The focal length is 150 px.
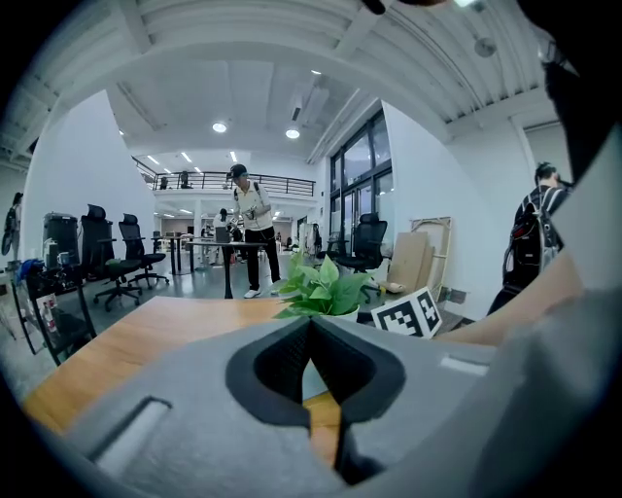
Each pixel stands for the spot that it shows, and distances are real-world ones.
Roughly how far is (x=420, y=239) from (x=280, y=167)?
656.1 cm

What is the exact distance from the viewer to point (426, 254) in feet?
6.147

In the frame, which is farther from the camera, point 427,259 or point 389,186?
point 389,186

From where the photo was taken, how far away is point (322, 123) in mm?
4625

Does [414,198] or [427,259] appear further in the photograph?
[414,198]

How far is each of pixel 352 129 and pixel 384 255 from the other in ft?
14.303

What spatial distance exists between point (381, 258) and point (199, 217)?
6.377 m

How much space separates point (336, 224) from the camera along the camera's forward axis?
5.650 m

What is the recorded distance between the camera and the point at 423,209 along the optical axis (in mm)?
2107

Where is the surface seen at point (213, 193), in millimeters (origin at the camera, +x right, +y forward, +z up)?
(-3941, 5079, 2178)

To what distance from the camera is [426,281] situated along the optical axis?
1.796 meters

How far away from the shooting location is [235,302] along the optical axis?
65.8 cm

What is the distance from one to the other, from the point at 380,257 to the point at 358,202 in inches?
118.00

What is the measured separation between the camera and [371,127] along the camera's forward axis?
352.1 centimetres

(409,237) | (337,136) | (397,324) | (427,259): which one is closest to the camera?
(397,324)

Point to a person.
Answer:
(252,229)

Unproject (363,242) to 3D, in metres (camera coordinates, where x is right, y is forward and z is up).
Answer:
(0.791, 2.128, 0.066)

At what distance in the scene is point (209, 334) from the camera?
395mm
